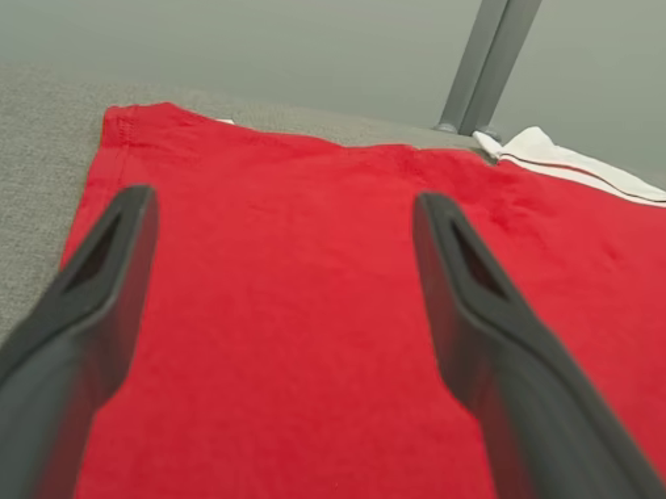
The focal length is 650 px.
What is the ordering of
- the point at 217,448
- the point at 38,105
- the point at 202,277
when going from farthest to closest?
the point at 38,105 > the point at 202,277 > the point at 217,448

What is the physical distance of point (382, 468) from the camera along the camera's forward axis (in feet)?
0.739

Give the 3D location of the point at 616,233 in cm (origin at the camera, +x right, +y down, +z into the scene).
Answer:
(15.7, -1.0, 37.6)

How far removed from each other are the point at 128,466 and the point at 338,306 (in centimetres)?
11.0

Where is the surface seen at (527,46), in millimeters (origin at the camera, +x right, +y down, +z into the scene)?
(226, -236, 756)

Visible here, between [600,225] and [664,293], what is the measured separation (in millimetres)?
55

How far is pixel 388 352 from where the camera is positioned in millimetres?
266

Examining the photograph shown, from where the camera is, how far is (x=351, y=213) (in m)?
0.336

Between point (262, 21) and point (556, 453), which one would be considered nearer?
point (556, 453)

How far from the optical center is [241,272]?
11.03 inches

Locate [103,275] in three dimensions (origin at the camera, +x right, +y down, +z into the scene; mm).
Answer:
(-32, 4, 89)

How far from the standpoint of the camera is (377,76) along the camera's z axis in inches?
29.22

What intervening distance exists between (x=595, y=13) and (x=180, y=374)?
27.23 inches

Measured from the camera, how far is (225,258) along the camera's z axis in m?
0.284

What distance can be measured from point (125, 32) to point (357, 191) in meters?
0.425

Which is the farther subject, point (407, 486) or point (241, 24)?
point (241, 24)

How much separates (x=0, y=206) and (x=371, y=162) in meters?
0.205

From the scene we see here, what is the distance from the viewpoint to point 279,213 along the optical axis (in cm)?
32.2

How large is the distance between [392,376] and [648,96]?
2.286 feet

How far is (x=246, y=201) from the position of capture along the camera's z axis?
0.323 m

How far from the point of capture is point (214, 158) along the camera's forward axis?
0.344 metres

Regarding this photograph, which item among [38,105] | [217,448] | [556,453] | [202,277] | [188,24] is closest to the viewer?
[556,453]

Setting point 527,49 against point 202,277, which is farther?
point 527,49
